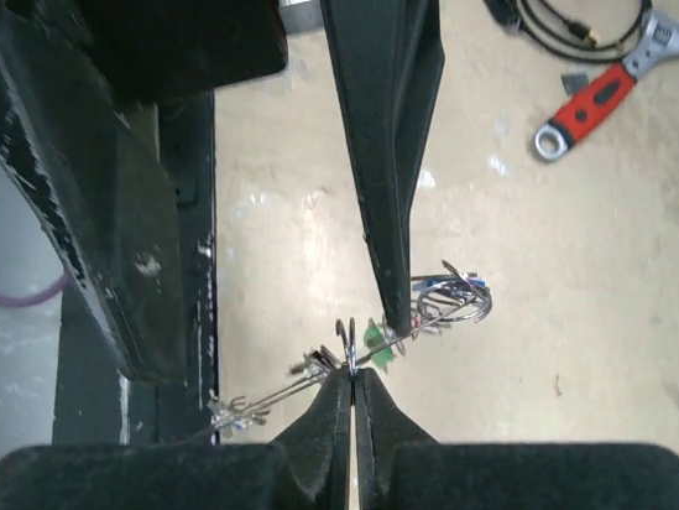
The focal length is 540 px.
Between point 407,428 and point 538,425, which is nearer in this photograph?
point 407,428

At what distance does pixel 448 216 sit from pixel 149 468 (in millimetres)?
444

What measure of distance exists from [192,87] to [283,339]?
0.292 metres

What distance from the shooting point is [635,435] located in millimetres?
420

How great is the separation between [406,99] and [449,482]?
10.8 centimetres

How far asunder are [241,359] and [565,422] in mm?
260

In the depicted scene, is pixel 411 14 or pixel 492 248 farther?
pixel 492 248

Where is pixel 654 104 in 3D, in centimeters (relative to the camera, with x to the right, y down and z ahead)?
(31.3, -14.9, 51.9)

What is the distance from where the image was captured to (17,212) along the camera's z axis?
422mm

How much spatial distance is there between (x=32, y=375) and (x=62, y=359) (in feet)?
0.072

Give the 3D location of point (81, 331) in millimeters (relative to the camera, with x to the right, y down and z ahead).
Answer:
(-189, 56, 400)

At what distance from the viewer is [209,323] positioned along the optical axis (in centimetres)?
41.5

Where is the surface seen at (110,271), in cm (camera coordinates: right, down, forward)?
(-4.5, 0.3, 10.6)

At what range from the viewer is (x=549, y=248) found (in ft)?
1.515

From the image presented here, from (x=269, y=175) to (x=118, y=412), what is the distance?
217mm

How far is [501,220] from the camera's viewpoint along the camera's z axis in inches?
18.31

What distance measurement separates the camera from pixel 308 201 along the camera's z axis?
0.453 metres

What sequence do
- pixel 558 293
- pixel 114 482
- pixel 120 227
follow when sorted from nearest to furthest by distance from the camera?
pixel 114 482 → pixel 120 227 → pixel 558 293

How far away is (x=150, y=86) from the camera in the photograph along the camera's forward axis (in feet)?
0.469

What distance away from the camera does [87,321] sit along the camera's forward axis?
0.402 meters

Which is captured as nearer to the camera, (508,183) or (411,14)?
(411,14)

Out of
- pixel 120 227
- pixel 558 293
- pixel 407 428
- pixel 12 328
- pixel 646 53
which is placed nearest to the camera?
pixel 407 428

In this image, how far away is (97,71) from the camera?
0.120 m
